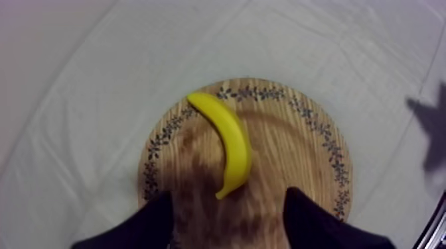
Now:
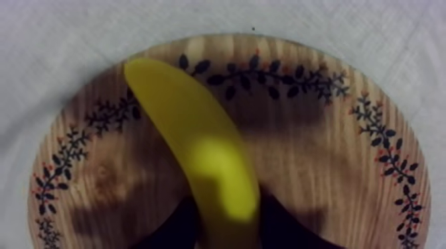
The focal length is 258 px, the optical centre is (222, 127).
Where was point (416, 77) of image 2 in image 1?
[326, 87]
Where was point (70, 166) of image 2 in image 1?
[171, 133]
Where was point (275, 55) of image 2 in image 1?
[255, 85]
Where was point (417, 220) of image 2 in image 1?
[341, 156]
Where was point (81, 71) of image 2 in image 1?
[177, 94]
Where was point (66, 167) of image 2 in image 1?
[169, 133]
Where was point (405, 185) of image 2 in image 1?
[325, 136]
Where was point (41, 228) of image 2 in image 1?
[146, 168]
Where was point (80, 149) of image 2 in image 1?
[177, 124]
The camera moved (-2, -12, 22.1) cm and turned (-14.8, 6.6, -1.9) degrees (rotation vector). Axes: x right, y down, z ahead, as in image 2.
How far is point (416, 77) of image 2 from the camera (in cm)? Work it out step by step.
In image 1: (326, 87)
Lens distortion: too large to triangulate
Depth ≈ 14.9 cm
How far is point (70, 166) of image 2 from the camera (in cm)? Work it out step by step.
In image 1: (171, 133)
Lens distortion: too large to triangulate
Depth ≈ 15.0 cm
